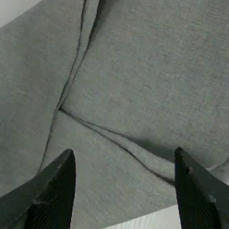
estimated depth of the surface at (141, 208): 333 mm
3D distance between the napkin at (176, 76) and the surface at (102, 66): 78 mm
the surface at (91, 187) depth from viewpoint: 369 mm
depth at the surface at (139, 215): 340 mm
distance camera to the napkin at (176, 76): 328 mm
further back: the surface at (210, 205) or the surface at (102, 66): The surface at (102, 66)
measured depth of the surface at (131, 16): 346 mm
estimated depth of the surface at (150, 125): 341 mm
